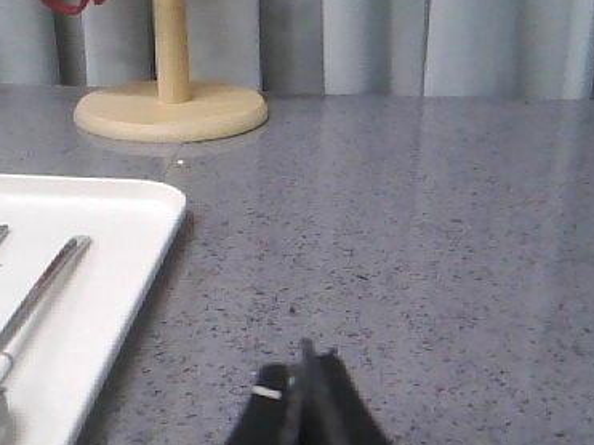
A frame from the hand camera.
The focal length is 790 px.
How far does the camera sit from pixel (191, 116)? Close to 58.9 cm.
depth check: pixel (138, 223) vs pixel (417, 63), which is farther That would be pixel (417, 63).
In three-dimensional space, how far apart are pixel (417, 63) and pixel (165, 392)? Roughly 47.9 cm in a straight line.
What's the range from the camera to pixel (165, 392)? Maybe 28.5 cm.
